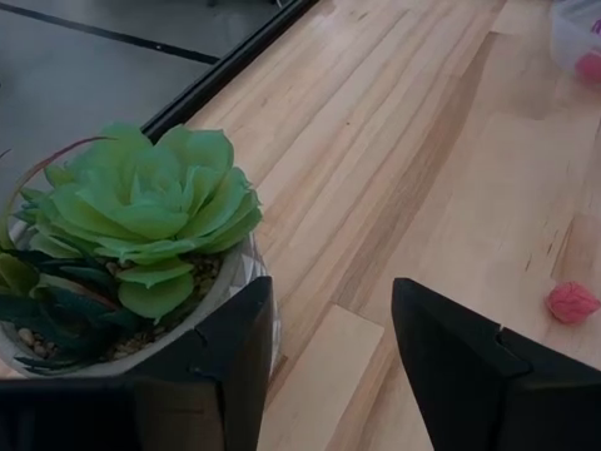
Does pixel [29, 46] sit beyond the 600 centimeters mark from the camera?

No.

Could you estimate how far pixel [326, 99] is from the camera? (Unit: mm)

457 millimeters.

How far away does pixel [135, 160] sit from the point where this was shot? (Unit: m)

0.179 meters.

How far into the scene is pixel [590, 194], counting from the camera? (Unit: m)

0.338 meters.

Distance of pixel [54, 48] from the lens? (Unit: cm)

258.8 centimeters.

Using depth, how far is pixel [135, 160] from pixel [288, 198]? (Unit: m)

0.202 meters.

